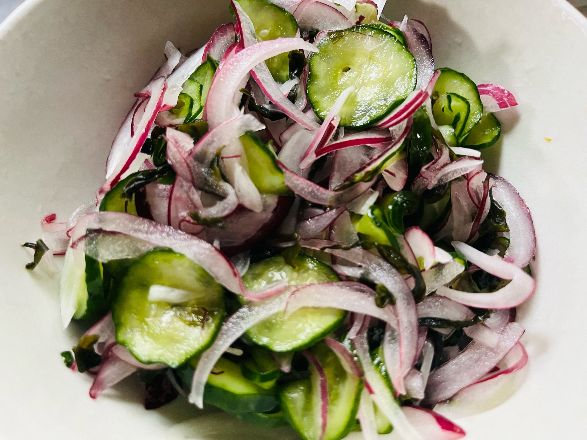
Input: Quick one: depth of the sliced red onion near 174,243? [mm] Reply in plain English.
Output: The z-distance from the camera to the sliced red onion near 174,243 is 149 mm.
Input: What distance is the spot at 259,266 from the camera at? [mm] Reply in plain English.
Output: The camera's distance to the spot at 259,266 comes out to 159 mm.
Input: The spot at 490,74 farther than the spot at 425,285 by? [mm] Reply in plain English.
Output: The distance from the camera to the spot at 490,74 exceeds that to the spot at 425,285 by 38 mm.
Input: how far is the sliced red onion near 174,243 from the spot at 490,74 in real life
[mm] Reply in plain English.
Output: Measured point to point, the spot at 490,74 and the sliced red onion near 174,243 are 130 mm apart.
Input: I need the actual distance from the spot at 425,285 to the spot at 259,266, not the on-screen one. [mm] Reply in plain English.
Output: distance from the spot at 425,285 to the spot at 259,266 is roughly 50 mm
Input: i need the depth for the spot at 179,324
[mm] Reply in plain English.
Output: The camera sees the spot at 179,324 at a depth of 147 mm.
